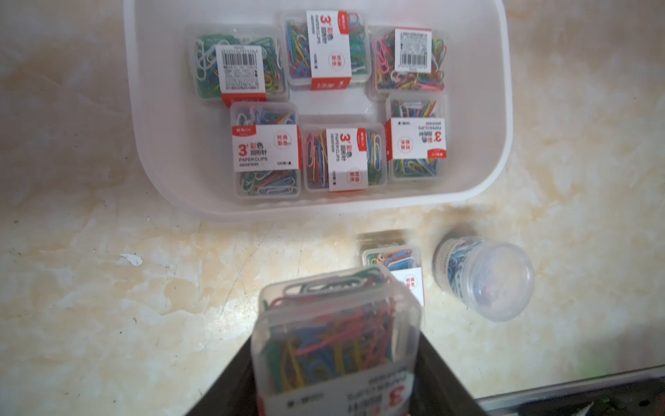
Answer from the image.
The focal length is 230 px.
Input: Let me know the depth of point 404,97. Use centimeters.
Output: 20.3
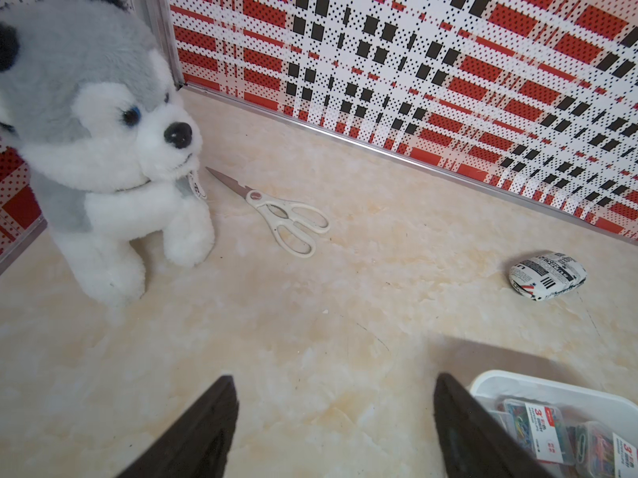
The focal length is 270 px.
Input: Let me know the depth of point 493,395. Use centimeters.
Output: 30.0
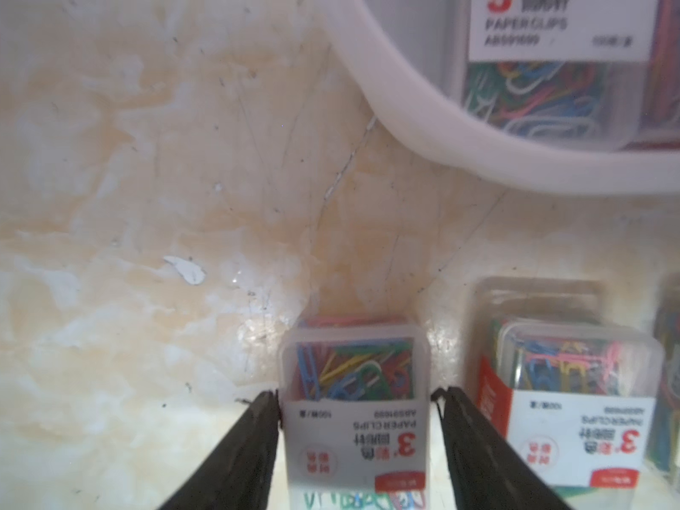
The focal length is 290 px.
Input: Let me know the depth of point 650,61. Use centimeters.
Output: 7.5
